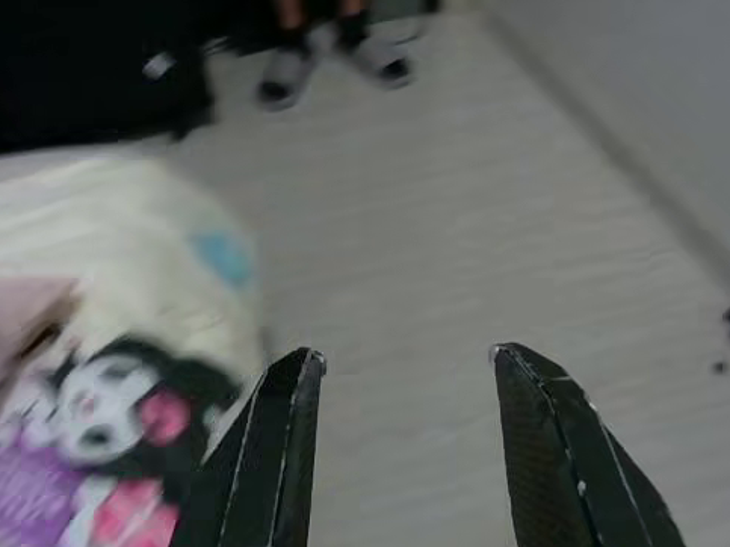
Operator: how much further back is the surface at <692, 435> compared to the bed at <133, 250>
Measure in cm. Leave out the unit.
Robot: 29
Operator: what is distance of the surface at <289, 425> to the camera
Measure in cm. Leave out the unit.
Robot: 8
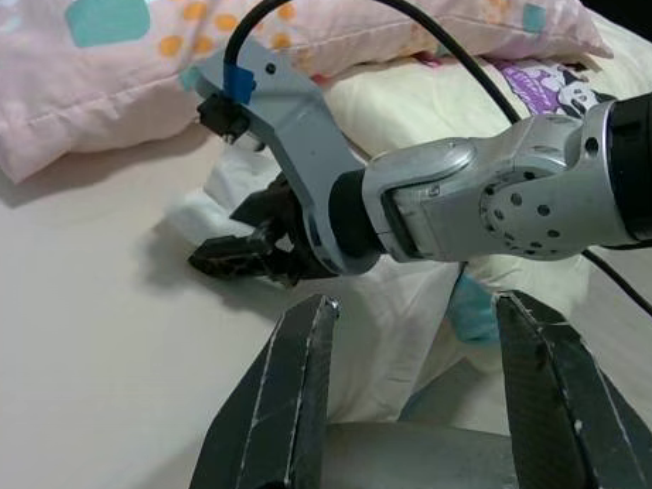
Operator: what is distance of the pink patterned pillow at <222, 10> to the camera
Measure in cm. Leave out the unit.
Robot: 39
